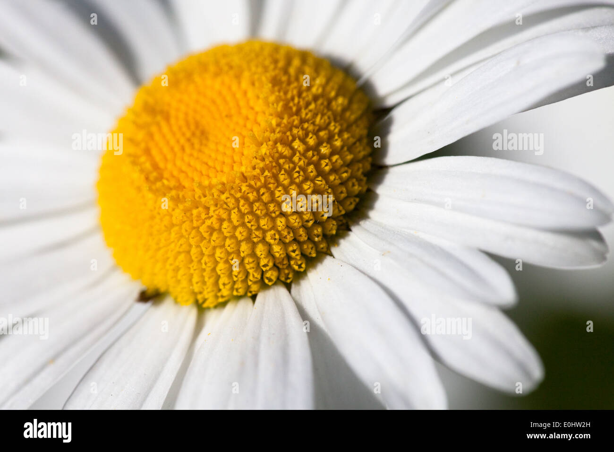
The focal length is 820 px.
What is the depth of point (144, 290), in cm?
5.4
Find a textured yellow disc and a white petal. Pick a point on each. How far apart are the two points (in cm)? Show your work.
Textured yellow disc: at (234, 170), depth ≈ 4.8 cm
White petal: at (492, 233), depth ≈ 4.2 cm
Gap across the image ≈ 1.4 cm
Depth gap = 4.8 − 4.2 = 0.6 cm
Straight-line distance = √(gap across the image² + depth gap²) = √(1.4² + 0.6²) = 1.5 cm
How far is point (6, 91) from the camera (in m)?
0.063
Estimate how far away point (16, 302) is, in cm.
5.6
